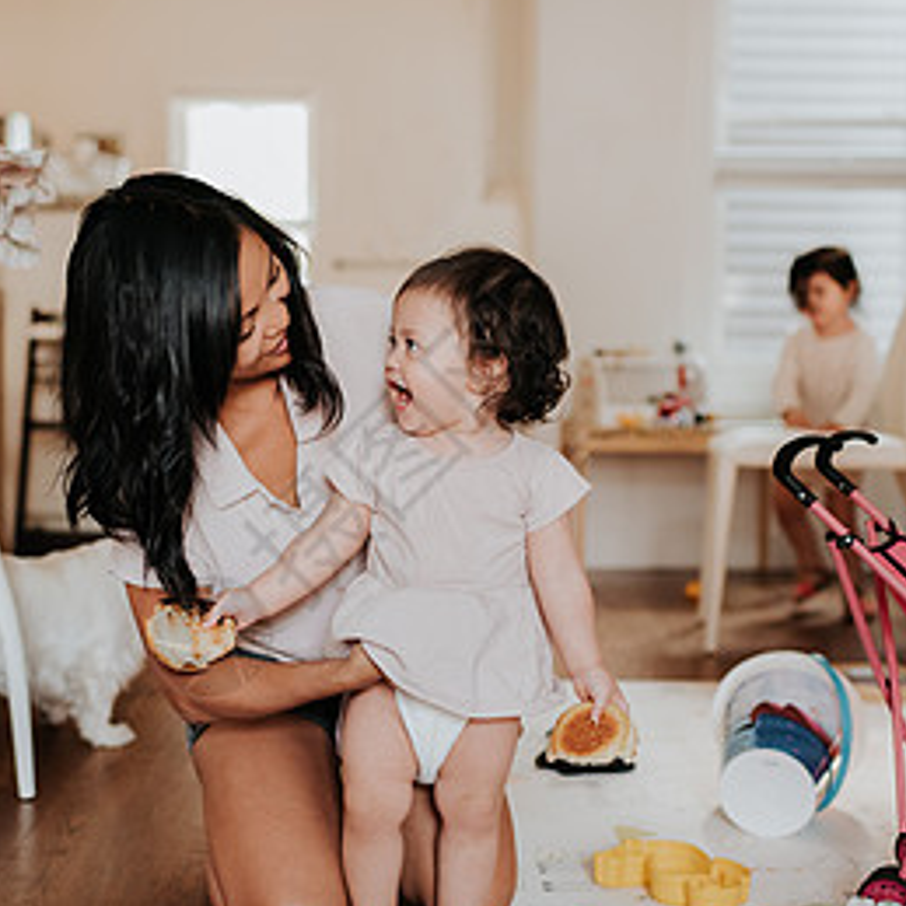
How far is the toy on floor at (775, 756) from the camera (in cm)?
201.6
